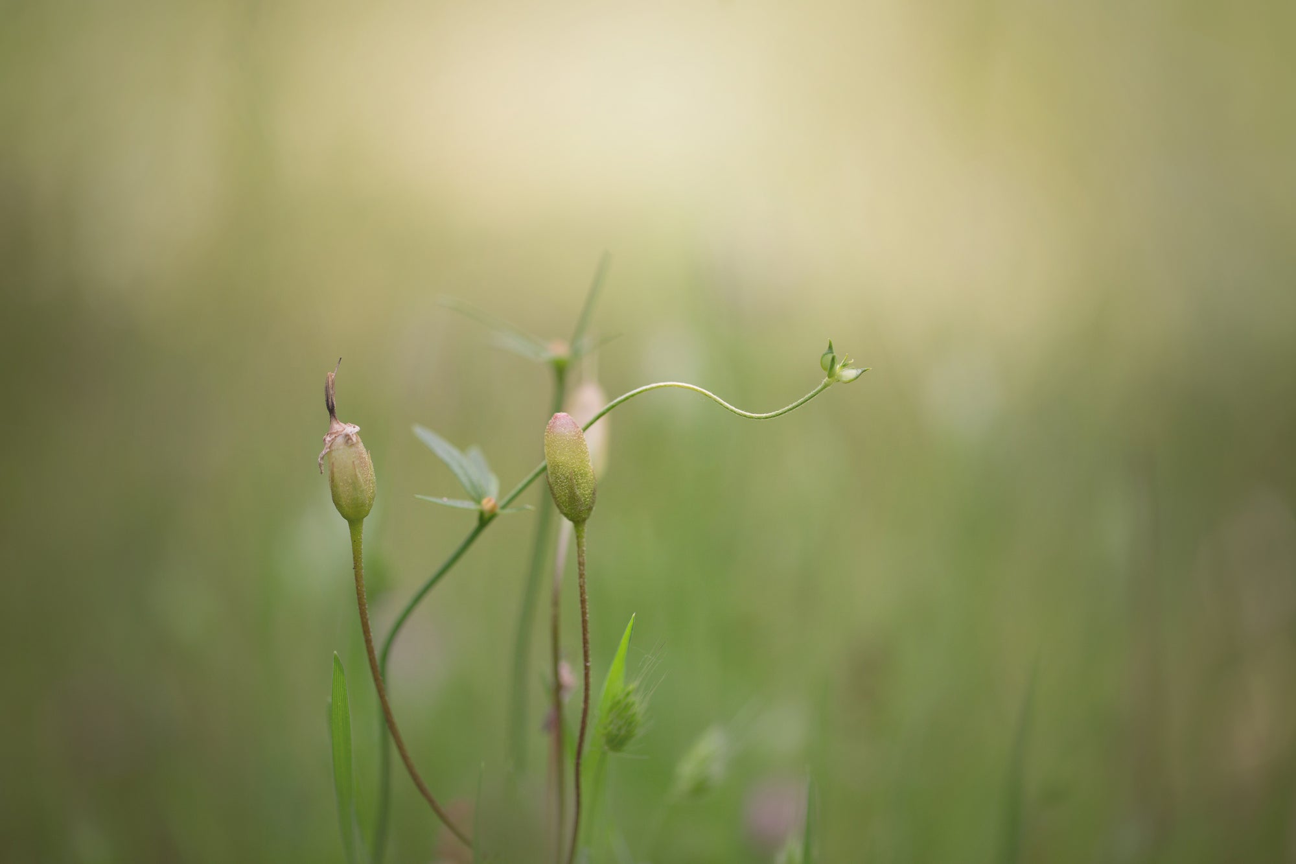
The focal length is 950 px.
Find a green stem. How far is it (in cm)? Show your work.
Position in the image: (482, 527)
Edges: (373, 857), (824, 379)
Apparent span = √((824 − 373)² + (857 − 379)²) = 657 px
Actual span ≈ 9.3 cm
Distance from the camera = focal length × actual span / apparent span = 950 × 9.3 / 657 = 13.4 cm
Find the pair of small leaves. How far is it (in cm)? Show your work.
Position in the image: (464, 474)
Edges: (417, 426), (501, 511)
Apparent span = √((501 − 417)² + (511 − 426)²) = 120 px
Actual span ≈ 1.7 cm
Distance from the camera = focal length × actual span / apparent span = 950 × 1.7 / 120 = 13.5 cm
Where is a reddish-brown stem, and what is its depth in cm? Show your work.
Position in the image: (381, 688)
Edges: (350, 524), (466, 846)
Apparent span = √((466 − 350)² + (846 − 524)²) = 342 px
Actual span ≈ 4.8 cm
Distance from the camera = focal length × actual span / apparent span = 950 × 4.8 / 342 = 13.3 cm
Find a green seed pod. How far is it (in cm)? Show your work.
Position in the image: (346, 462)
Edges: (328, 374), (359, 520)
Apparent span = √((359 − 328)² + (520 − 374)²) = 149 px
Actual span ≈ 2.0 cm
Distance from the camera = focal length × actual span / apparent span = 950 × 2.0 / 149 = 12.8 cm
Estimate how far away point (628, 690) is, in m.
0.142
